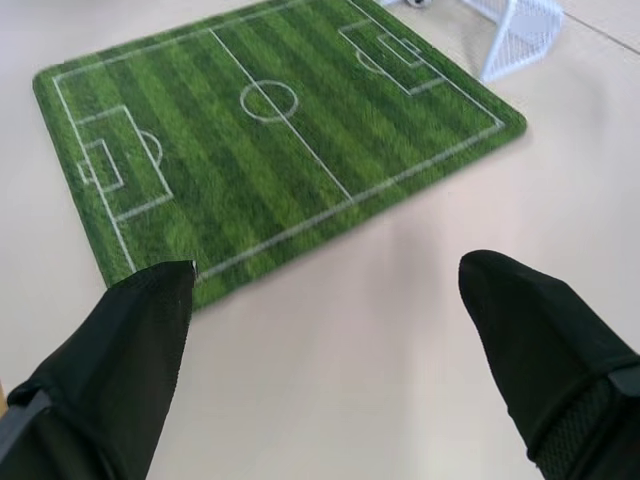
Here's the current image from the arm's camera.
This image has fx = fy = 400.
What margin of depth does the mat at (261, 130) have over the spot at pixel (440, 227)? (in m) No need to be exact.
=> Relative to the spot at pixel (440, 227), the mat at (261, 130) is further back by 0.03 m.
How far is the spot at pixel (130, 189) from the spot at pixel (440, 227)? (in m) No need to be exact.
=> The distance from the spot at pixel (130, 189) to the spot at pixel (440, 227) is 0.14 m.
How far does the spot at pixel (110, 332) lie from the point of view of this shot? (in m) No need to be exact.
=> From the lens, the spot at pixel (110, 332) is about 0.06 m away.
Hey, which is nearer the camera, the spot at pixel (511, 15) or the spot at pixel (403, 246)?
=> Of the spot at pixel (511, 15) and the spot at pixel (403, 246), the shallower in depth is the spot at pixel (403, 246).
